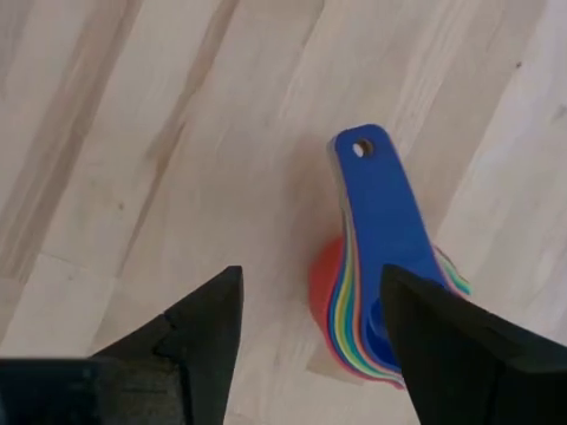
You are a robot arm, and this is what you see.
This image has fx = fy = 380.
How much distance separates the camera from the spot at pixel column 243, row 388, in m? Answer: 0.256
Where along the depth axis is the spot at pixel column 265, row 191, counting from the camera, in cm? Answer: 23.8
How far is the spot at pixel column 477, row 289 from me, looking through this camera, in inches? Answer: 11.3
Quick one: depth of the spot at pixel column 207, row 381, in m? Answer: 0.069
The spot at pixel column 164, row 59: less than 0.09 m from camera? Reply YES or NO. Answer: NO.
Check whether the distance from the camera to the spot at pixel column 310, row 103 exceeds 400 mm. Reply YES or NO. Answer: NO.
